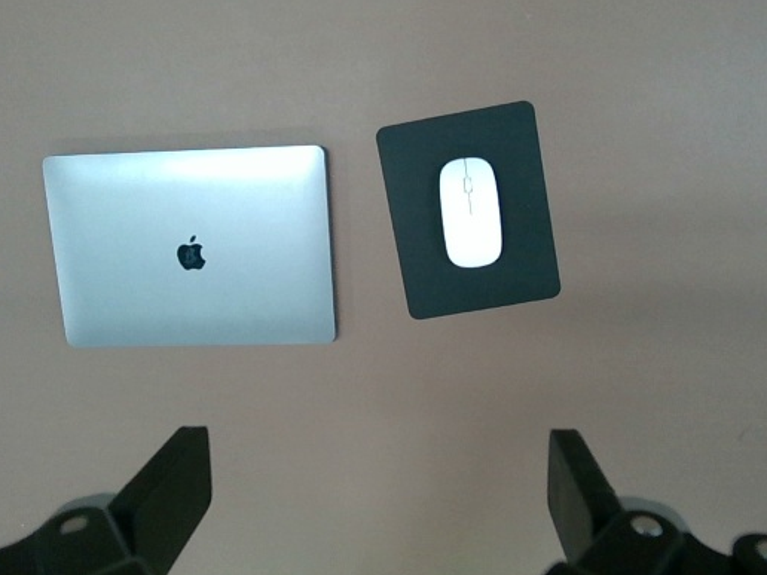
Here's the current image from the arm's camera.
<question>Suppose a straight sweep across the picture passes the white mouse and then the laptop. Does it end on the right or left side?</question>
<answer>Left</answer>
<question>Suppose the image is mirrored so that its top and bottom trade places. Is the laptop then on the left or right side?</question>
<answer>Left</answer>
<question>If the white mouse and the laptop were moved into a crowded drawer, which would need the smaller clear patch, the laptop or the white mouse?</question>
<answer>The white mouse</answer>
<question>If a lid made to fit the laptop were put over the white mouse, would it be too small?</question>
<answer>No</answer>
